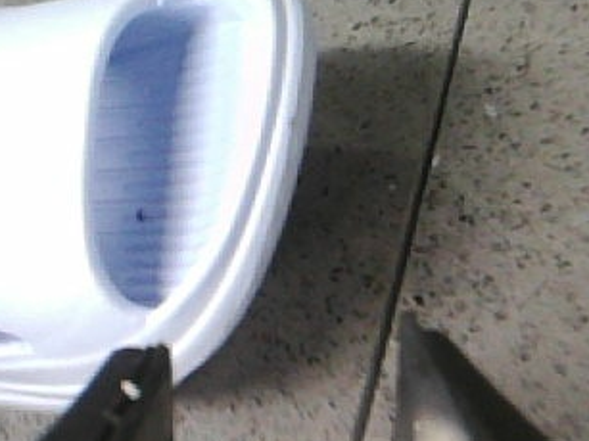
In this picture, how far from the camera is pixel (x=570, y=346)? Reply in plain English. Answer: Somewhere near 22.5 cm.
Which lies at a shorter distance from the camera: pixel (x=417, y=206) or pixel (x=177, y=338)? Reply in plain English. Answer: Going with pixel (x=177, y=338).
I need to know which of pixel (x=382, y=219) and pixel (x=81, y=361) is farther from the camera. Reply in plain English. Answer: Pixel (x=382, y=219) is farther.
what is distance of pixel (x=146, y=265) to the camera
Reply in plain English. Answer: Roughly 20.4 cm from the viewpoint.
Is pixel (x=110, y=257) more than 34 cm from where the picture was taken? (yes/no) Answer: no
